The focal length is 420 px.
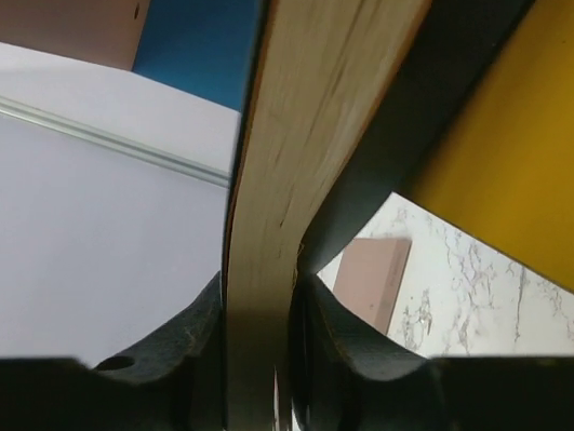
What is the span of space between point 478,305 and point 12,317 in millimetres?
851

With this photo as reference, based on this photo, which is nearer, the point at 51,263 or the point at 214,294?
the point at 214,294

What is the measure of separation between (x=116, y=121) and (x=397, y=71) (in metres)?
0.875

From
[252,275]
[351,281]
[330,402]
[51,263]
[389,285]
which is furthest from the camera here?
[51,263]

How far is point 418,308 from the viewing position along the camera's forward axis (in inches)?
22.16

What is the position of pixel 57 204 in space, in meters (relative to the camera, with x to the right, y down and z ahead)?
(-0.491, -0.023, 0.885)

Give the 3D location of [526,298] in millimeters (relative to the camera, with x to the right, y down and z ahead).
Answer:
(230, 80, 408)

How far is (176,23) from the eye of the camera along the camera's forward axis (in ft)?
0.935

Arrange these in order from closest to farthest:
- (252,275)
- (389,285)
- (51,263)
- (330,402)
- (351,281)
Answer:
(330,402) → (252,275) → (389,285) → (351,281) → (51,263)

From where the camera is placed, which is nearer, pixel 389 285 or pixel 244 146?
pixel 244 146

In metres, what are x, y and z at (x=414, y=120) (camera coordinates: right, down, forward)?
(0.026, -0.020, 0.088)

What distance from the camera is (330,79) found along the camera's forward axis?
7.9cm

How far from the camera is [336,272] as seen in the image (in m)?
0.856

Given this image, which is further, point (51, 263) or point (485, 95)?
point (51, 263)

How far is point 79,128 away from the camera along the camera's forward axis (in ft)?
2.991

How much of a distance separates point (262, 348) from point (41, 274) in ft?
2.957

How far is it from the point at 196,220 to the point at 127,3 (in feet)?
2.438

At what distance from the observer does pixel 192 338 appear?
8.7 centimetres

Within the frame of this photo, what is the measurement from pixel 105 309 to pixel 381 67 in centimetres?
92.3

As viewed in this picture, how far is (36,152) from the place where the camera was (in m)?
0.890

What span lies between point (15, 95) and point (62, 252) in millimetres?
337

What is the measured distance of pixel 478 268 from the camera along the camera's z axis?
1.580ft

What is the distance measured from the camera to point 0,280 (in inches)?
32.67
